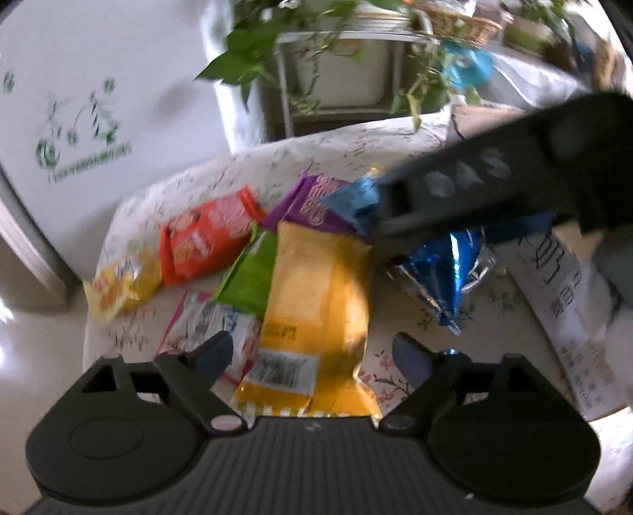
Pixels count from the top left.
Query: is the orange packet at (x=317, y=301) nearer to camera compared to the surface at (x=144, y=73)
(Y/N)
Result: Y.
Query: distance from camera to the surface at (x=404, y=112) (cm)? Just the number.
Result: 43.6
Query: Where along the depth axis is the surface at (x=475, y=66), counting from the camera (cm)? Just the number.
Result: 36.6
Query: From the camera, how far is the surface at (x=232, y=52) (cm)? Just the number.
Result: 24.5
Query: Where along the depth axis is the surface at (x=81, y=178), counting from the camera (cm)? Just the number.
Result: 37.0
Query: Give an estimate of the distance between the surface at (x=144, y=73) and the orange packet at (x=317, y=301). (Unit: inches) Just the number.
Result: 14.1
